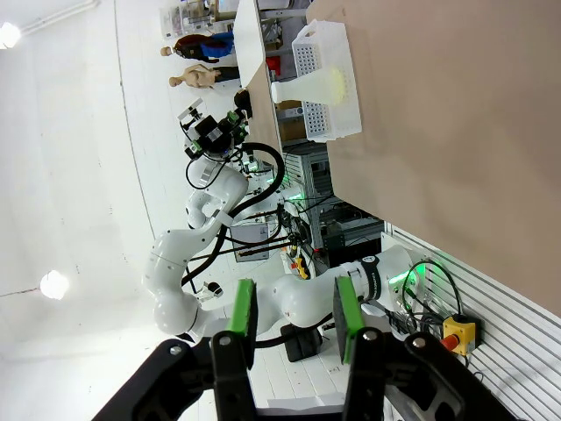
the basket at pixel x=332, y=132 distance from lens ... 27.9 inches
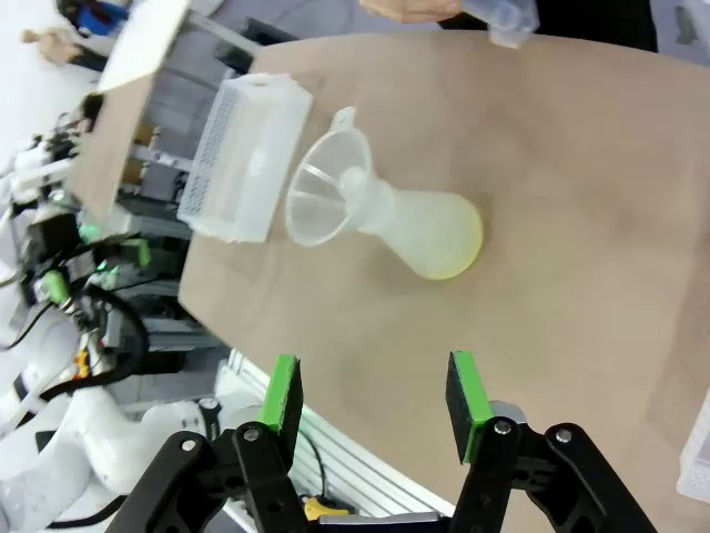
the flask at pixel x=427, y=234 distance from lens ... 15.0 inches
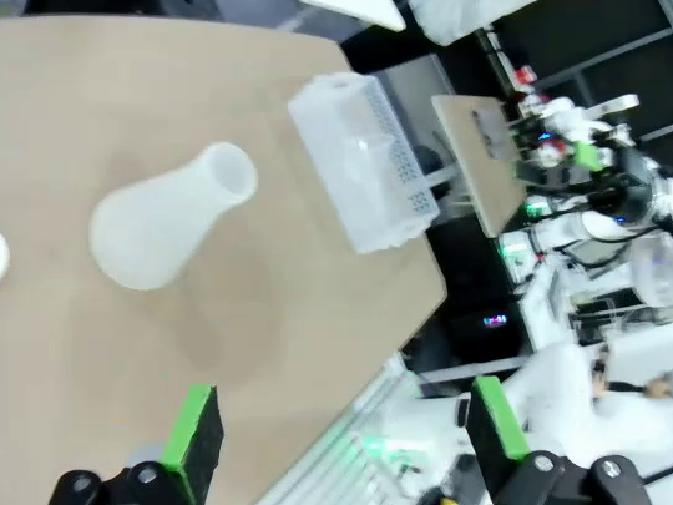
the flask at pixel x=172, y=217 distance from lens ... 13.3 inches
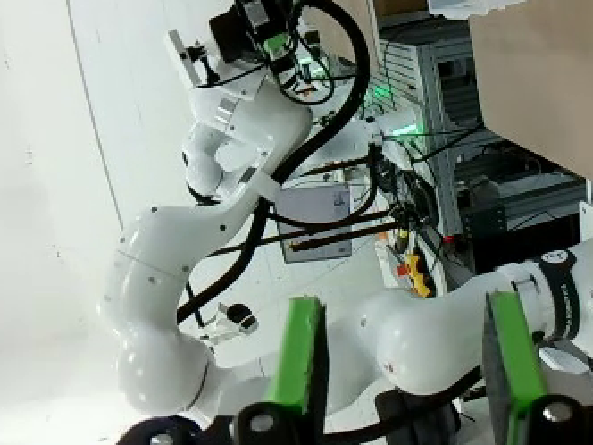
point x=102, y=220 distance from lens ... 185.1 inches
